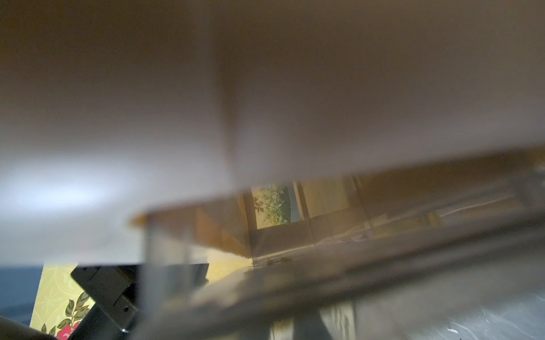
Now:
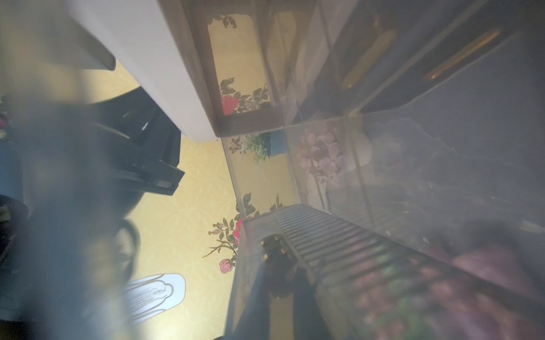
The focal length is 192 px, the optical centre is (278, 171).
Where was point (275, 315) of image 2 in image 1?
moved
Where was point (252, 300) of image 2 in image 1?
moved
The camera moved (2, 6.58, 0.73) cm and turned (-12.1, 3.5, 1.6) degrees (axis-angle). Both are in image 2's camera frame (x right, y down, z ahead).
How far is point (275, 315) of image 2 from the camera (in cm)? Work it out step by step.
Match in image 1: it moved, so can't triangulate
Depth by eye ≈ 6.6 cm
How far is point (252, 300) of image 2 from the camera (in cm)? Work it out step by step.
Match in image 1: it moved, so can't triangulate
Depth by eye ≈ 7.6 cm
